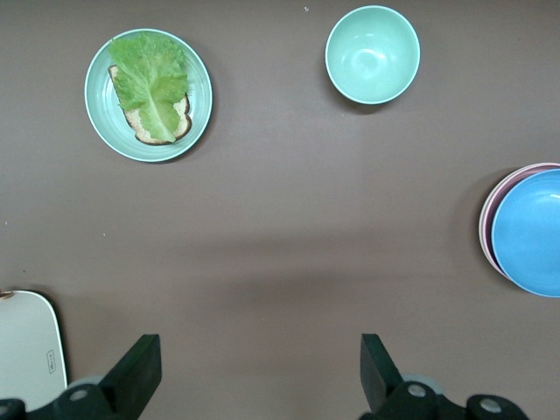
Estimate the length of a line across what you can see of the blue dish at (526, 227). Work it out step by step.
Actual size ≈ 17.6 cm
Opposite edges: (525, 178), (525, 289)
Size in pixels = 289 - 178 = 111 px
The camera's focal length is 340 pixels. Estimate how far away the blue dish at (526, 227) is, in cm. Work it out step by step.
Depth = focal length · actual size / size in pixels = 340 · 17.6 / 111 = 53.9 cm
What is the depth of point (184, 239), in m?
0.57
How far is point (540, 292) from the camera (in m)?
0.53
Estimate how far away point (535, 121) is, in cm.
53.6
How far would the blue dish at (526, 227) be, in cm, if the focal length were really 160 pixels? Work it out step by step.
Depth = focal length · actual size / size in pixels = 160 · 17.6 / 111 = 25.4 cm
